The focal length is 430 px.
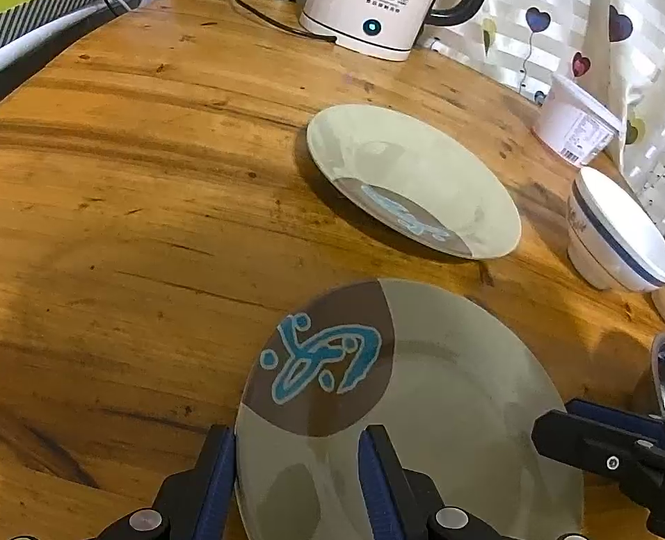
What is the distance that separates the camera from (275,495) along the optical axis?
0.106 m

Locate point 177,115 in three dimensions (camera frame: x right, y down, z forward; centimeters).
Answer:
(-9.8, -10.4, 25.3)

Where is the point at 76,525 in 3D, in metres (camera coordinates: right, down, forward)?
(-0.079, 0.078, 0.098)

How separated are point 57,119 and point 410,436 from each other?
10.43 inches

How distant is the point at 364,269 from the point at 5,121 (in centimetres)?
24.4

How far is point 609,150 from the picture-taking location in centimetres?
64.9

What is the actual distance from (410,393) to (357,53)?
421mm

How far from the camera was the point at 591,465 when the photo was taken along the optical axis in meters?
0.126

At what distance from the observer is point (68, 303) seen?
0.147 m

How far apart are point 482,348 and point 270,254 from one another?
0.341 feet

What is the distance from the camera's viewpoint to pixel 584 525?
159 mm

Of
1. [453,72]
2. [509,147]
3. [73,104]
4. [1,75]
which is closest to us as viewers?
[73,104]

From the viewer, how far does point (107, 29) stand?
0.327 meters

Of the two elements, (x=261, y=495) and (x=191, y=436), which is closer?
(x=261, y=495)

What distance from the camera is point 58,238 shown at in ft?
0.539

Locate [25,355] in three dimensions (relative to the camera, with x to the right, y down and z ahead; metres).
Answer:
(-0.114, 0.028, 0.127)

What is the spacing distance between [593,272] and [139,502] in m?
0.318

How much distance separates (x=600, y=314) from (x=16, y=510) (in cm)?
36.1

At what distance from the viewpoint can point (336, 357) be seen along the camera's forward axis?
0.145 m

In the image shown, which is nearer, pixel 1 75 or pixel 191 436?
pixel 191 436

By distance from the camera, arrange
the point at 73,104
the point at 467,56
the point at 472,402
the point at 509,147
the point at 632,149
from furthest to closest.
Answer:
the point at 632,149, the point at 467,56, the point at 509,147, the point at 73,104, the point at 472,402

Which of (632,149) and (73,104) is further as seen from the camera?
(632,149)

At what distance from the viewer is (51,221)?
169 millimetres
